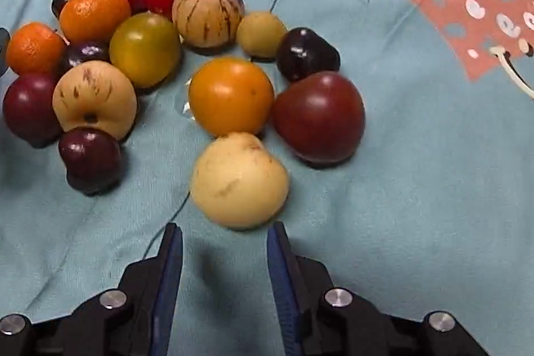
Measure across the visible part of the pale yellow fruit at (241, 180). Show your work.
Physical span ≈ 3.5 cm
Edges: (204, 216), (271, 153)
Span in the image = √((271 - 204)² + (216 - 153)²) = 92 px
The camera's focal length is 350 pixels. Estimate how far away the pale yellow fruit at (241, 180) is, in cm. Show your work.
Distance = focal length × physical span / span in the image = 350 × 3.5 / 92 = 13.3 cm
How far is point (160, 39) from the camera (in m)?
0.173
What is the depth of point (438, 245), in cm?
12.8
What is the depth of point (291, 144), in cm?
14.2
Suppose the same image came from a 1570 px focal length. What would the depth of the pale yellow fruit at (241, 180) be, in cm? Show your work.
Distance = focal length × physical span / span in the image = 1570 × 3.5 / 92 = 59.7 cm
